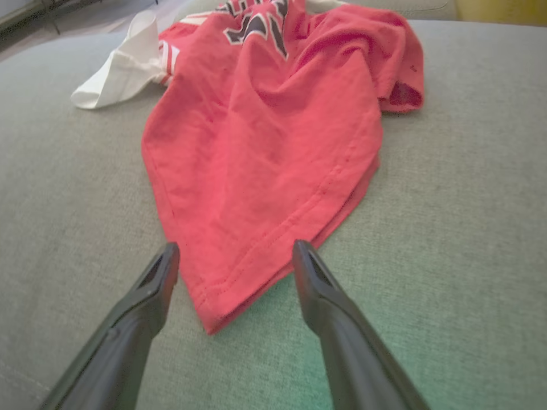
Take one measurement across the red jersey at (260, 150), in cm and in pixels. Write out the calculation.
Actual span ≈ 19.9 cm
Opposite edges: (154, 193), (423, 86)
Apparent span = √((423 − 154)² + (193 − 86)²) = 289 px
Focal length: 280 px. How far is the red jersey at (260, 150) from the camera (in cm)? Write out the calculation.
Distance from the camera = focal length × actual span / apparent span = 280 × 19.9 / 289 = 19.3 cm
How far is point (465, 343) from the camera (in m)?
0.12
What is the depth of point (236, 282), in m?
0.14
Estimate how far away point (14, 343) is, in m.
0.16
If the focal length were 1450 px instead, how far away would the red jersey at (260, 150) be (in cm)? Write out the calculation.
Distance from the camera = focal length × actual span / apparent span = 1450 × 19.9 / 289 = 99.8 cm
